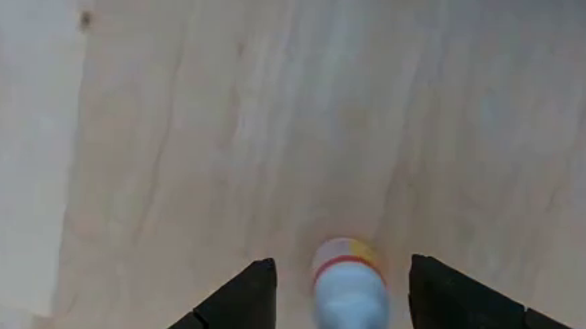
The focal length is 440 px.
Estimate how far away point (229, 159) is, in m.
0.133
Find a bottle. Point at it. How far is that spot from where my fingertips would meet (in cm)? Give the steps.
Where the fingertips would meet: at (339, 268), depth ≈ 11.0 cm
Bottle: at (350, 288), depth ≈ 10.3 cm
Ahead = object depth - fingertip depth = 10.3 - 11.0 = -0.7 cm
Right of the fingertips ≈ 0.2 cm
Down from the fingertips ≈ 0.4 cm
Total distance = sqrt(ahead^2 + right^2 + down^2) = sqrt((-0.7)^2 + 0.2^2 + 0.4^2) = 0.8 cm
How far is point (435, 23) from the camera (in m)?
0.123
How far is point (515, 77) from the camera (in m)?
0.124
